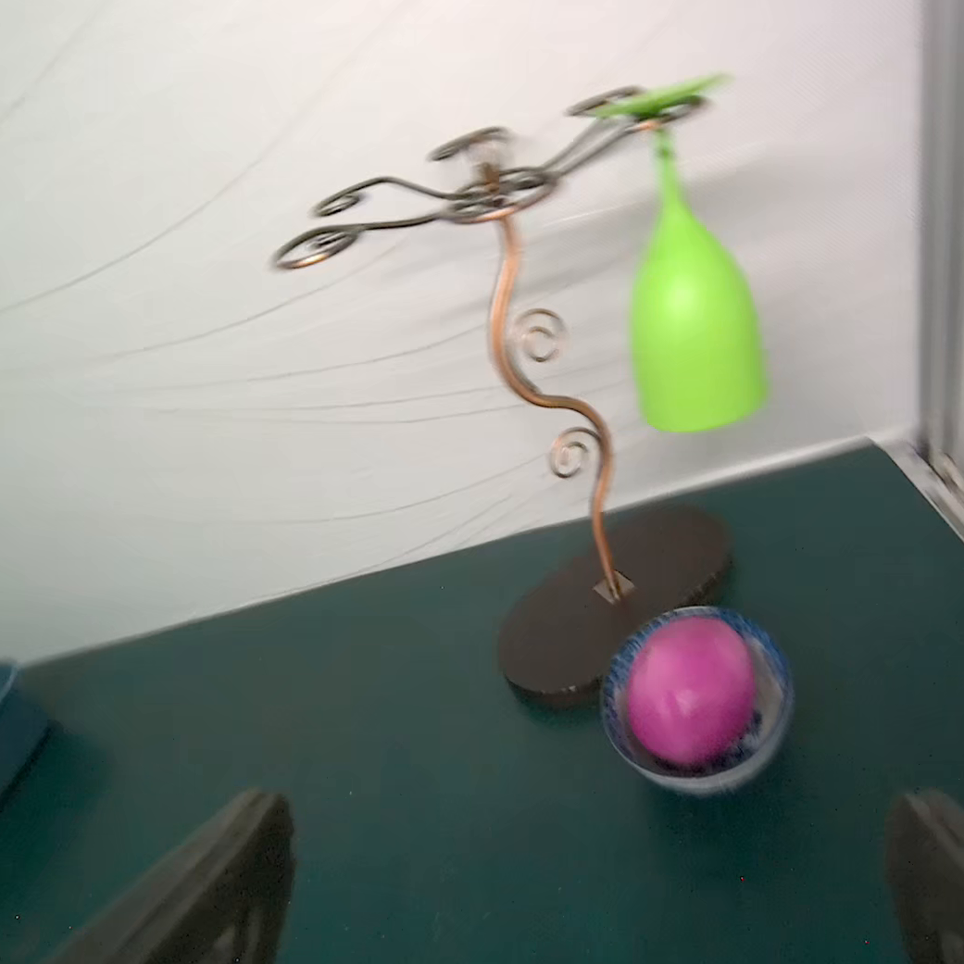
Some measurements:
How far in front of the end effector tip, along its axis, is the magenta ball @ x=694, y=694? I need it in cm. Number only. 20.9
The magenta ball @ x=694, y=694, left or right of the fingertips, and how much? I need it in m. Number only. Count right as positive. +0.068
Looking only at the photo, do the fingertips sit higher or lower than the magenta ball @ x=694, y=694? lower
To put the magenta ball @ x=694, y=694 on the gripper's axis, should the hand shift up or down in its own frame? down
